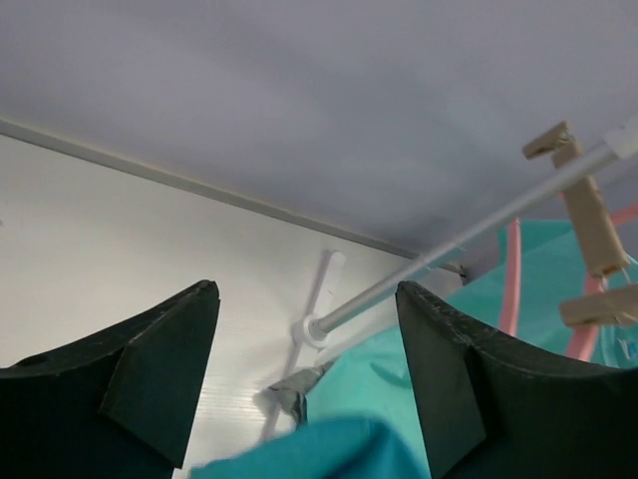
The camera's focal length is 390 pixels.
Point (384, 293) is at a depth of 505 mm.
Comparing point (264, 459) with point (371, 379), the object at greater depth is point (371, 379).
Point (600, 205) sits 330 mm from the camera.
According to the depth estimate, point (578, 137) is 716 mm from the camera.
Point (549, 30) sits 540 mm from the camera.
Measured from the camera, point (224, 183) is 704 mm away.
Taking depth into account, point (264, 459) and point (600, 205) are 344 mm apart.
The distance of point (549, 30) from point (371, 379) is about 576 mm.
